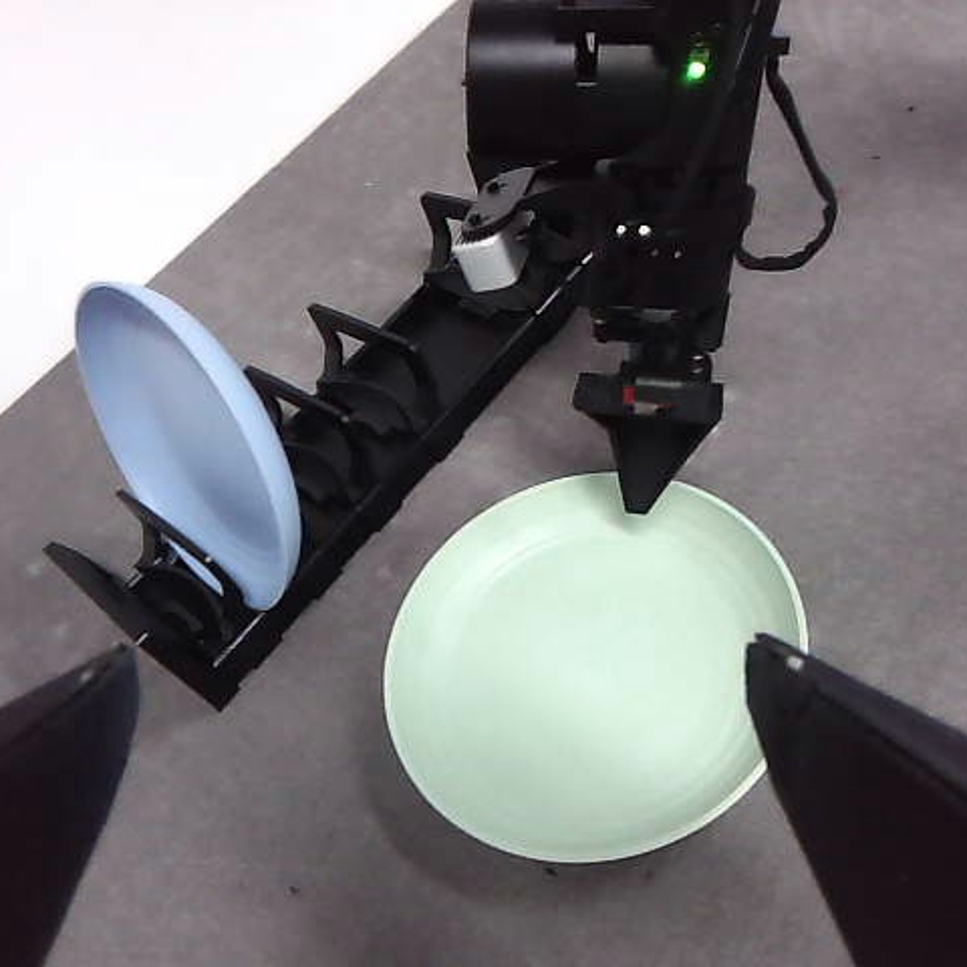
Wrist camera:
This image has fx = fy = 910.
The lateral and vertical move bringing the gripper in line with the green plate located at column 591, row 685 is 7.1 cm to the right and 17.4 cm down.
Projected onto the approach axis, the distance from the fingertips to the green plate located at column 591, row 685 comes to 26.5 cm.
